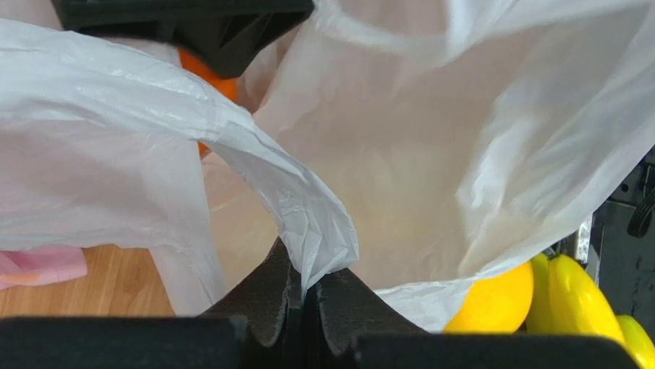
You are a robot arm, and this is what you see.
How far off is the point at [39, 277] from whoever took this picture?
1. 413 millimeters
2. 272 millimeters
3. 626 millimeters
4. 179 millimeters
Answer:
2
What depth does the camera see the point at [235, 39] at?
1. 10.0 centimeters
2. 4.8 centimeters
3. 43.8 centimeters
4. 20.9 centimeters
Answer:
4
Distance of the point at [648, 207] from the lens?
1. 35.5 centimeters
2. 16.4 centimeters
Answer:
1
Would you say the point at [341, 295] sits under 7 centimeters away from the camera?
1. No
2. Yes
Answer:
1
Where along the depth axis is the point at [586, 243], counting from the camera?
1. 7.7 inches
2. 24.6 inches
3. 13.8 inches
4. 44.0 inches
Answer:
3
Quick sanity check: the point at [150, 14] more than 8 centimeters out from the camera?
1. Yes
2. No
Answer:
1
